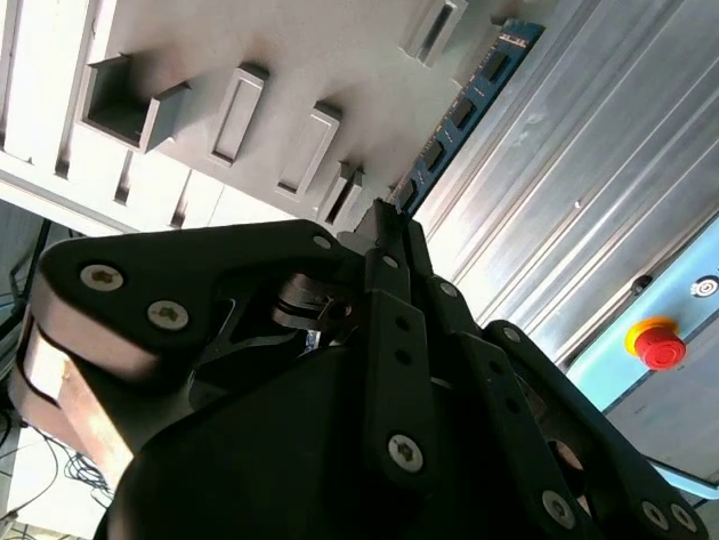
* **farther of the surface at <64, 325> and the bright metal hub at <301, 299>:** bright metal hub at <301, 299>
* **farther of the surface at <463, 496> and the surface at <584, 459>:** surface at <584, 459>
* **farther of the surface at <535, 167> and the surface at <341, 291>:** surface at <535, 167>
* **farther of the surface at <581, 184> and the surface at <297, 338>:** surface at <581, 184>
* **the surface at <297, 338> ↔ the bright metal hub at <301, 299> distance (mm):** 11
* **distance between the surface at <463, 496> and the surface at <584, 459> (mm):** 41
* **3D distance between the surface at <341, 291> and the surface at <535, 167> (mm):** 225
* **Distance (the surface at <64, 325>, the surface at <581, 184>) (mm):** 306
